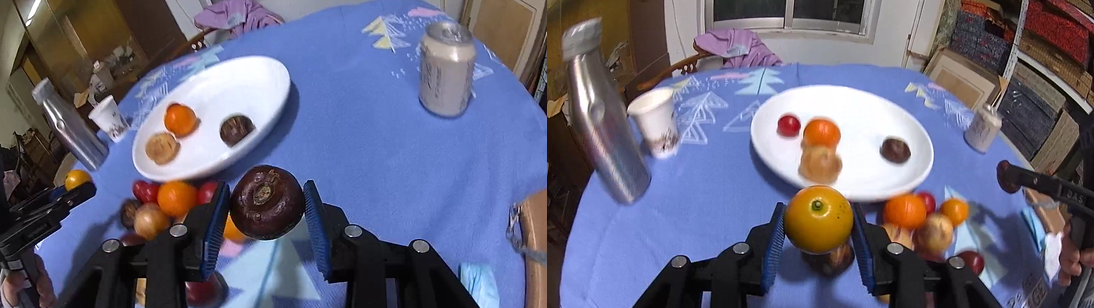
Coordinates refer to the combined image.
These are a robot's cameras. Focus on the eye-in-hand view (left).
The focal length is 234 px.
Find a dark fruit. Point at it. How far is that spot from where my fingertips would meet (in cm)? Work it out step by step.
Where the fingertips would meet: at (268, 192), depth ≈ 12.9 cm
Dark fruit: at (267, 206), depth ≈ 11.3 cm
Ahead = object depth - fingertip depth = 11.3 - 12.9 = -1.6 cm
Right of the fingertips ≈ -0.1 cm
Down from the fingertips ≈ 0.3 cm
Straight-line distance = √(ahead² + right² + down²) = √((-1.6)² + (-0.1)² + 0.3²) = 1.6 cm
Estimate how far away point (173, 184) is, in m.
0.219
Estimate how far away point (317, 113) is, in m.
0.281
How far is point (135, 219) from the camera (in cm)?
20.5
